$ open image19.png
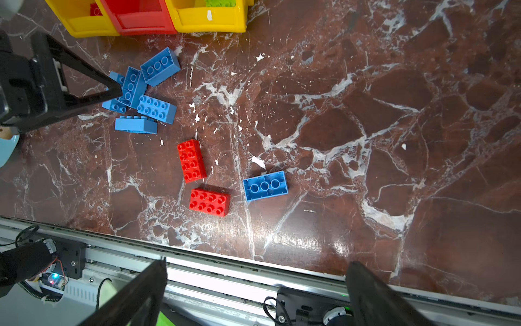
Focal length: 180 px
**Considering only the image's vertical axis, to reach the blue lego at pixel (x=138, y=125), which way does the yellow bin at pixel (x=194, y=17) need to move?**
down

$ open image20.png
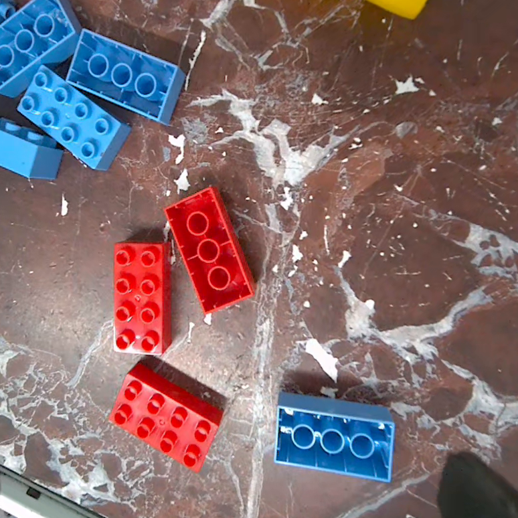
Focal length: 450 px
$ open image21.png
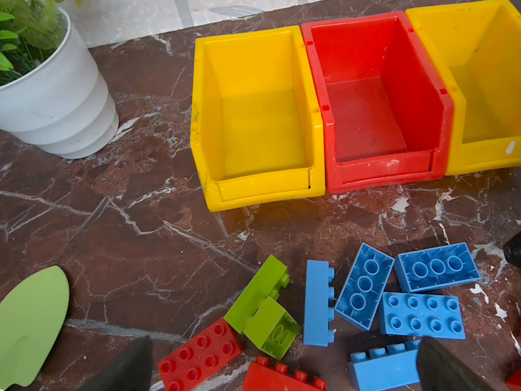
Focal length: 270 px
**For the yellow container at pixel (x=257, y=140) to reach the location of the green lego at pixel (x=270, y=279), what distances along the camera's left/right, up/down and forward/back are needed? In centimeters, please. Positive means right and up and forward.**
[2.1, -13.5, -10.1]

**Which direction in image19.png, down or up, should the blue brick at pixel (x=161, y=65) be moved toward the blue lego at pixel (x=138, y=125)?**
down

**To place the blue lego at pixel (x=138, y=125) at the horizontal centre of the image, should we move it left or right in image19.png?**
right

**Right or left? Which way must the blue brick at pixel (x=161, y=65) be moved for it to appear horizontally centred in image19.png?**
right

